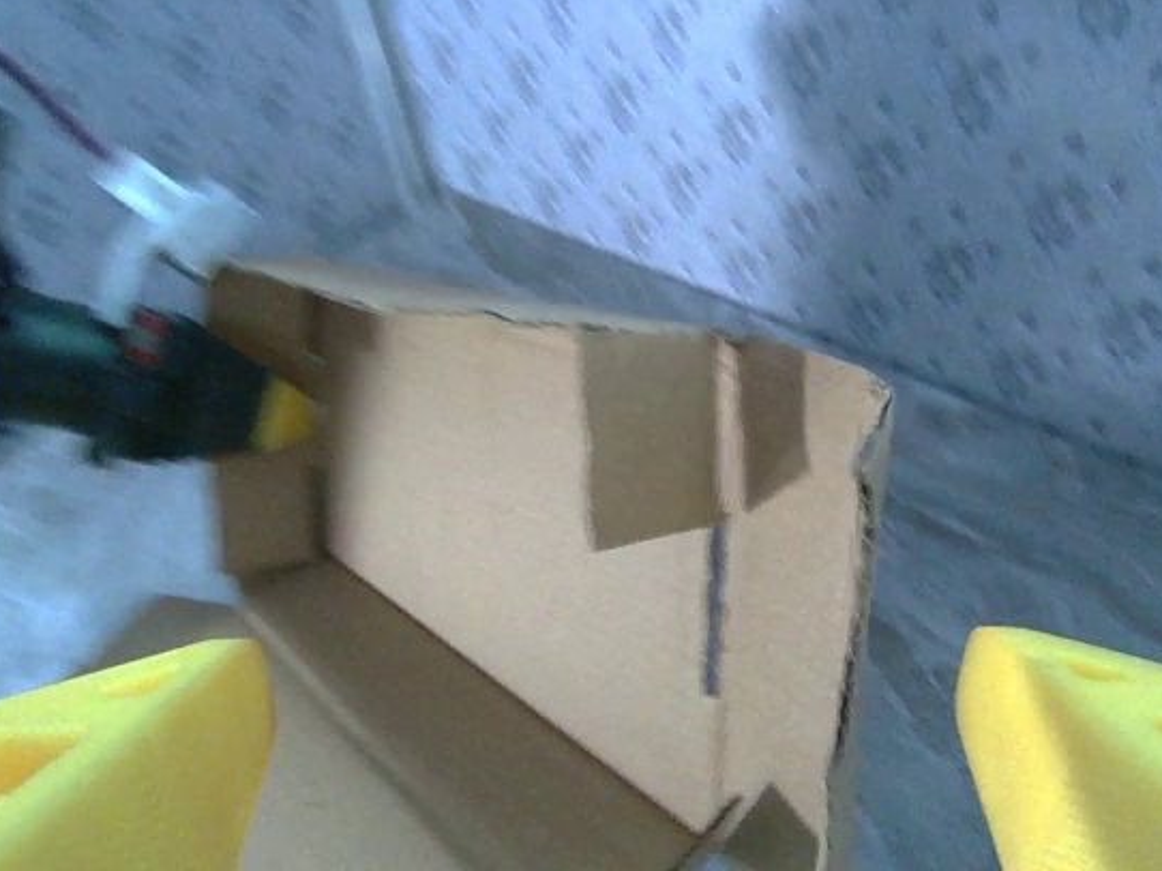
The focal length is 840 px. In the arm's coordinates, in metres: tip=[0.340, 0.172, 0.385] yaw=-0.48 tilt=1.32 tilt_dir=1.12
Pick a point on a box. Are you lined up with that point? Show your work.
Box: at (558, 565)
Going straight down, the gripper lands: below the image
Offset right in the image ≈ -0.035 m
Offset up in the image ≈ 0.130 m
Image right, in the arm's axes = (cos(yaw), sin(yaw)) = (cos(-0.48), sin(-0.48)) = (0.887, -0.462)
Image up, in the arm's axes = (-sin(yaw), cos(yaw)) = (0.462, 0.887)
Move = offset right * image right + offset up * image up = -0.035 * (0.887, -0.462) + 0.130 * (0.462, 0.887) = (0.029, 0.131) m
Target = tip + move = (0.340, 0.172) + (0.029, 0.131) = (0.369, 0.303) m
Length of the move = sqrt(0.029^2 + 0.131^2) = 0.134 m
Lined up (within 0.02 m)? 0.134 >= 0.02, so no
